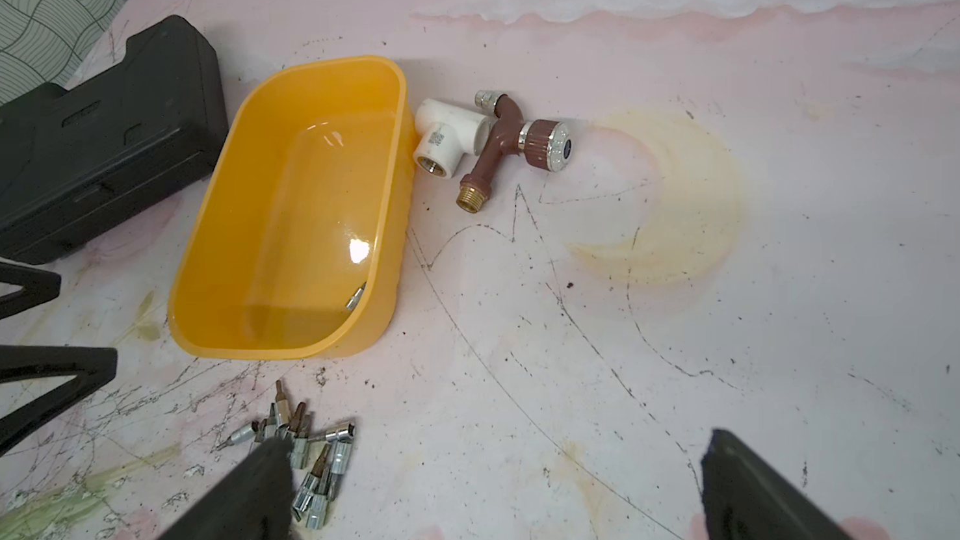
Which side should I shove the shallow yellow plastic storage box at <300, 228> from, left or right, so it slides out of the frame across the closer side edge?
A. left
B. right
=> B
Which way must the camera pan, left or right, for the shallow yellow plastic storage box at <300, 228> to arrive at the middle of the frame?
A. left
B. right
=> A
